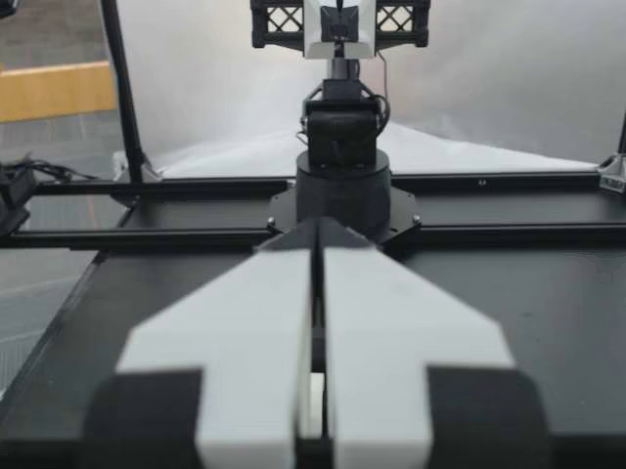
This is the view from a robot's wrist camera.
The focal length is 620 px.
**Please give distance of the spot at pixel (x=25, y=389) from the spot at pixel (x=588, y=99).
(A) 2.917 metres
(B) 0.961 metres
(C) 1.392 metres
(D) 2.015 metres**
(B) 0.961 metres

**Find the distance between the spot at pixel (x=554, y=102) and the camera.
(A) 3.722 metres
(B) 1.088 metres
(C) 2.012 metres**
(B) 1.088 metres

**How far is the spot at pixel (x=528, y=145) to the spot at pixel (x=271, y=117)?
(A) 2.133 metres
(B) 4.522 metres
(C) 1.007 metres
(D) 0.475 metres**
(D) 0.475 metres

**Does the spot at pixel (x=588, y=99) lie beyond 3 metres of the camera?
(A) Yes
(B) No**
(B) No

**Along the viewing direction, how far away is the spot at pixel (x=271, y=117)?
(A) 2.300 metres
(B) 0.578 metres
(C) 1.153 metres**
(C) 1.153 metres

**How far does the camera sit from the spot at pixel (x=450, y=57)?
(A) 0.245 metres
(B) 1.120 metres
(C) 0.115 metres
(D) 0.524 metres**
(B) 1.120 metres

**Find the real distance, not the image one, between the spot at pixel (x=554, y=102) and the spot at pixel (x=450, y=57).
(A) 0.198 metres
(B) 0.423 metres**
(A) 0.198 metres

